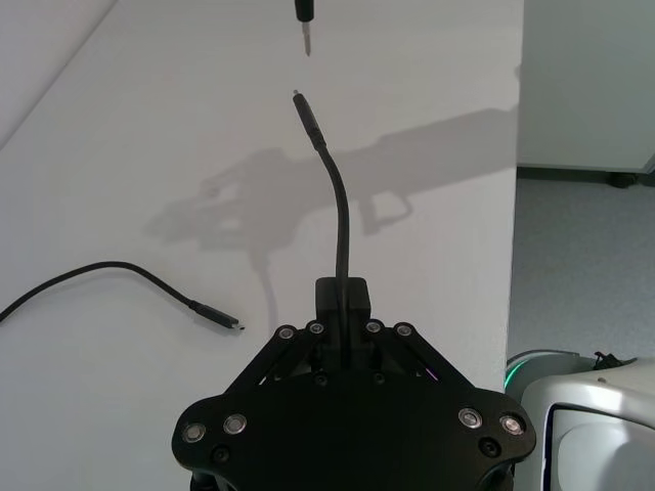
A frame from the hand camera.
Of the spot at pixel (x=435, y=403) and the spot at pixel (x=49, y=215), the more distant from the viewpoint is the spot at pixel (x=49, y=215).
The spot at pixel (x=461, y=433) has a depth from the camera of 99 millimetres.
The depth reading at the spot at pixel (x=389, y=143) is 356 millimetres.
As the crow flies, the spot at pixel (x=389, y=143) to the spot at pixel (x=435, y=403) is 284 millimetres.
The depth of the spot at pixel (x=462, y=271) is 280 millimetres.
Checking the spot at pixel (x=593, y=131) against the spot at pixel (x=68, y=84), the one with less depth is the spot at pixel (x=68, y=84).
